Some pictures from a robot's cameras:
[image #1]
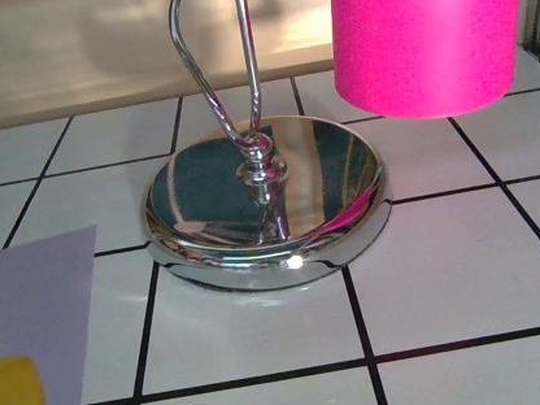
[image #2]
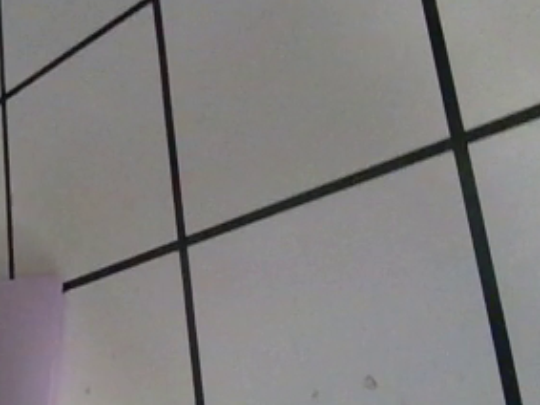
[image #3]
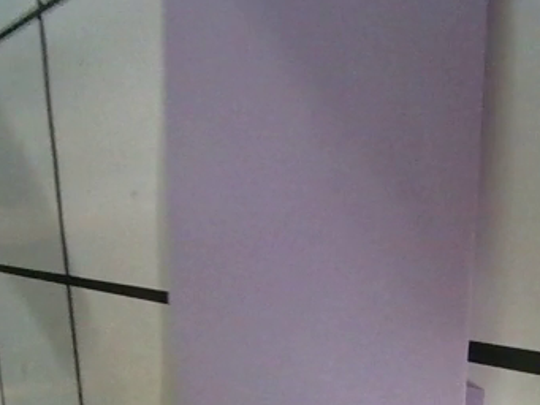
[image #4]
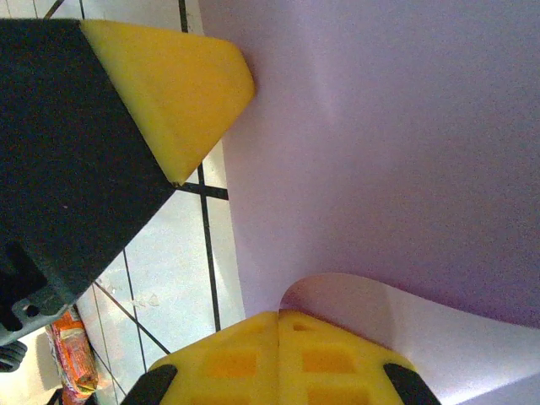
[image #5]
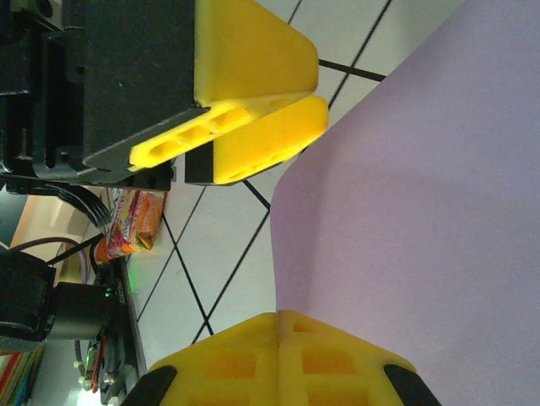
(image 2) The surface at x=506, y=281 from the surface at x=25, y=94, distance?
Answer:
22.9 cm.
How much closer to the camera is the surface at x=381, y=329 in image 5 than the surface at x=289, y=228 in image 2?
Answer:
9.4 cm.
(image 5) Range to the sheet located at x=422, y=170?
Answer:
14.7 cm.
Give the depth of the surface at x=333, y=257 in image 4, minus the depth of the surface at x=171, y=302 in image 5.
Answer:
-21.6 cm.
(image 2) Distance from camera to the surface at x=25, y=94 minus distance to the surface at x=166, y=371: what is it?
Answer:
8.1 cm.
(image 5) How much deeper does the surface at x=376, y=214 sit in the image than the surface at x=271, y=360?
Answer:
9.4 cm.
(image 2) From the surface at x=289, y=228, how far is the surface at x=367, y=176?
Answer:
2.9 cm.
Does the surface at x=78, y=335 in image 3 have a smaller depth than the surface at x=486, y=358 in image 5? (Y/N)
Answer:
N.
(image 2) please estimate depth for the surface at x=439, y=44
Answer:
22.0 cm.
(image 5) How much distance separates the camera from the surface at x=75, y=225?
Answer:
65.8 cm.
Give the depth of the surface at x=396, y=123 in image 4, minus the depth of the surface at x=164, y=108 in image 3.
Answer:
-11.2 cm.
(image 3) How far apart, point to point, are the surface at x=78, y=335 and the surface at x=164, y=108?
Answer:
10.7 cm.
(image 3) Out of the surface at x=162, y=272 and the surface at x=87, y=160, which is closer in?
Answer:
The surface at x=162, y=272.
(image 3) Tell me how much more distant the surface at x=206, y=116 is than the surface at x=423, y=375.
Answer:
4.6 cm.
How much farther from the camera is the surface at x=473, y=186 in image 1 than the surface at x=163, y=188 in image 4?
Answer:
22.7 cm.
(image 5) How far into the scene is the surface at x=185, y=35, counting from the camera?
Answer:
8.2 cm.
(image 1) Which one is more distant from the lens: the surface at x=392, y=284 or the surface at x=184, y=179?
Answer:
The surface at x=184, y=179.
